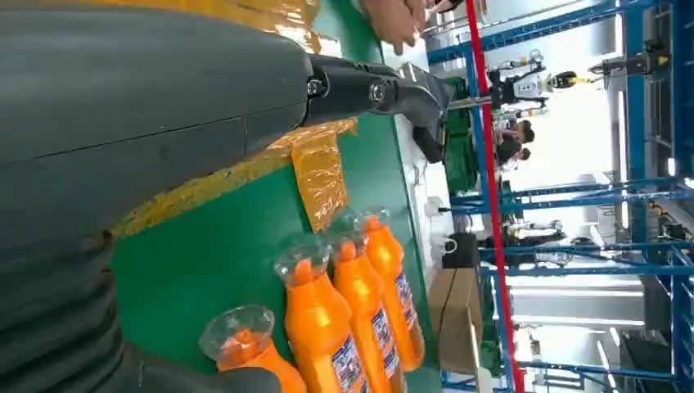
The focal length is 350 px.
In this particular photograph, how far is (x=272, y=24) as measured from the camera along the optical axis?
41.5 centimetres

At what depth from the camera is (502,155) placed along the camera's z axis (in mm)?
3854

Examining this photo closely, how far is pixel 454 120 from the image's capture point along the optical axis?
221.5 cm

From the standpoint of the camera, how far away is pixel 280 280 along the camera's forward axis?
39.4 cm

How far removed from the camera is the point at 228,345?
28.4 cm

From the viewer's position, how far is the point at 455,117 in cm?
221.0

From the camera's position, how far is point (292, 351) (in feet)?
1.228
